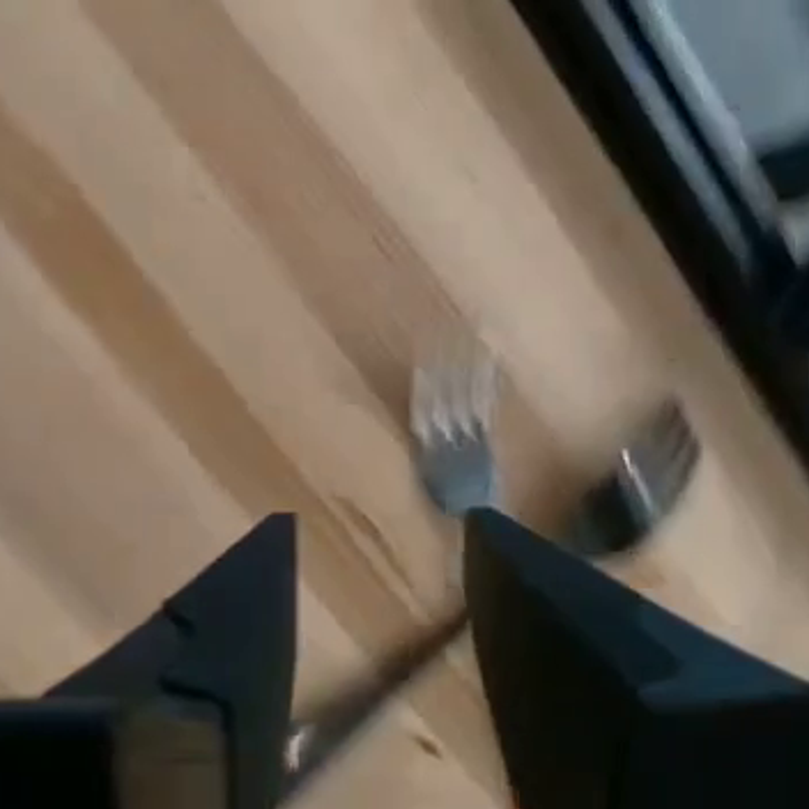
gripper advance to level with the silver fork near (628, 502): 9.5 cm
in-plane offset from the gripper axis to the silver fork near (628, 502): right: 8.0 cm and down: 4.3 cm
